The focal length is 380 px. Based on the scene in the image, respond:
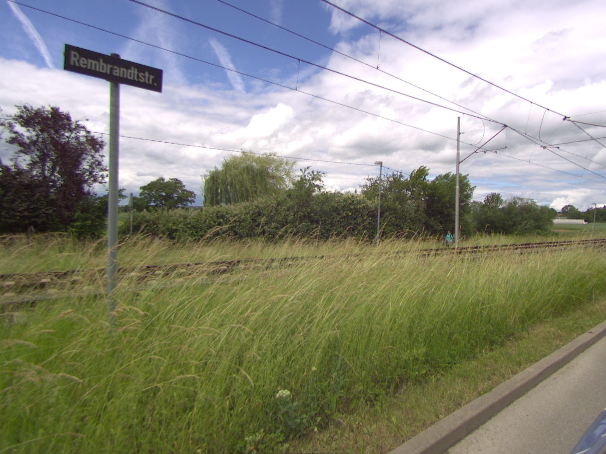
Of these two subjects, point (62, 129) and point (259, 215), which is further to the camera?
point (259, 215)

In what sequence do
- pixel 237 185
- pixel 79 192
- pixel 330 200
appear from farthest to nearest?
1. pixel 237 185
2. pixel 330 200
3. pixel 79 192

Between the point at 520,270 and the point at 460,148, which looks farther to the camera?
the point at 460,148

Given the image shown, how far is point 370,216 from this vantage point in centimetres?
2979

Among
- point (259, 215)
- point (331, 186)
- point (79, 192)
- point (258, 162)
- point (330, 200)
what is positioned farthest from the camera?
point (258, 162)

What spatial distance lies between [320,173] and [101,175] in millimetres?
13426

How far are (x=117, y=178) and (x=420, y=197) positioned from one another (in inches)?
1262

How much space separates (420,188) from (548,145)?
45.4 ft

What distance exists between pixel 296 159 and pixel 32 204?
151ft

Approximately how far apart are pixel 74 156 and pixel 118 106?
16.5 metres

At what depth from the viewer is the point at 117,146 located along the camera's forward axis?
131 inches

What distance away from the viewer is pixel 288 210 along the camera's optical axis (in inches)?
995

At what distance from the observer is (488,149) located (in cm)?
2331

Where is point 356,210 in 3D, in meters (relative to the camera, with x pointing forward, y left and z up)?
(28.50, -4.13, 1.25)

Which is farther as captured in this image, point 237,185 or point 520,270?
point 237,185

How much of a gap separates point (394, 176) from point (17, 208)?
88.2 ft

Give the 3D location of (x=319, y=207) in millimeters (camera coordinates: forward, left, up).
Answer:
(26170, -1190, 1280)

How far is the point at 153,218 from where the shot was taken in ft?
67.0

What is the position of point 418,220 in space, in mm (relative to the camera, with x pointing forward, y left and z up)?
(33187, -10296, 539)

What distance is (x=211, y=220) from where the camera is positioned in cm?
2161

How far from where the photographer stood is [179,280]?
906 centimetres

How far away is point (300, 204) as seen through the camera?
28.3 metres

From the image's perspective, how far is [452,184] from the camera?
36.0 meters
